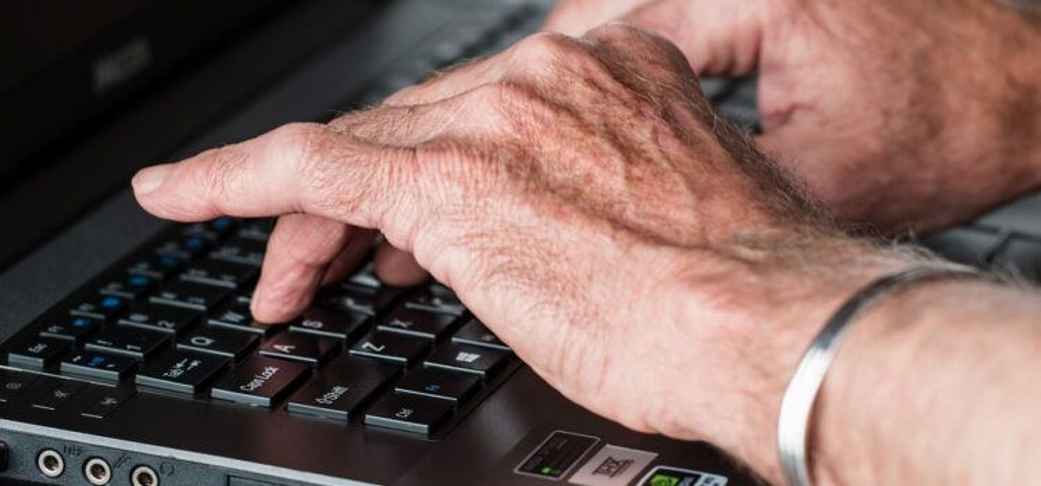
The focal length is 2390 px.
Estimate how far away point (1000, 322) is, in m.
0.484
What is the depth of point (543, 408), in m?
0.556
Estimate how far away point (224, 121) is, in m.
0.719
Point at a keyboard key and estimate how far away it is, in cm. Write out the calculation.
Pixel: (342, 388)
Edge pixels: (289, 410), (397, 367)
Size in pixels = √((397 - 289)² + (410 - 367)²) = 116 px
Physical size ≈ 2.7 cm
Depth = focal length · physical size / size in pixels = 2390 · 2.7 / 116 = 55.6 cm
